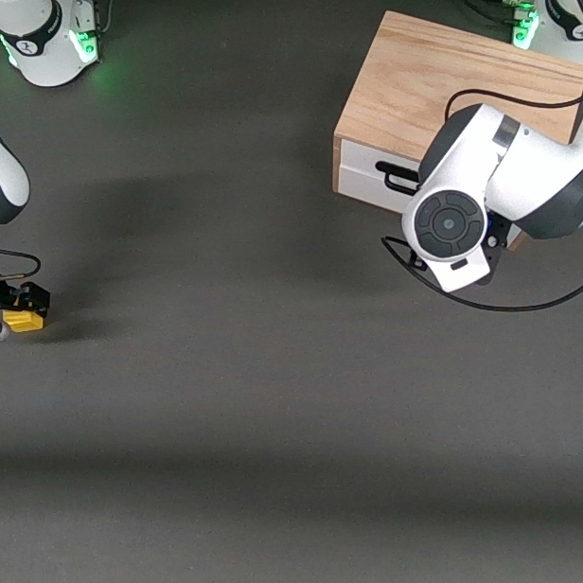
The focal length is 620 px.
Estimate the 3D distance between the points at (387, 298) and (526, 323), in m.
0.238
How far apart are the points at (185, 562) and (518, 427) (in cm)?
56.7
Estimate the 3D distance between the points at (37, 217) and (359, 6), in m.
0.778
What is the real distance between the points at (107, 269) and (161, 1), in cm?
61.6
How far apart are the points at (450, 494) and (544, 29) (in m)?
0.856
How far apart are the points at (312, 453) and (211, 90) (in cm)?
72.6
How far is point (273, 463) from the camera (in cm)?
99.6
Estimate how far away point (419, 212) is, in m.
0.616
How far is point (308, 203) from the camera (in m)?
1.152
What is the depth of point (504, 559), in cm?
93.1
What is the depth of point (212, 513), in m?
0.974
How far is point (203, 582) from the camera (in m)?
0.939
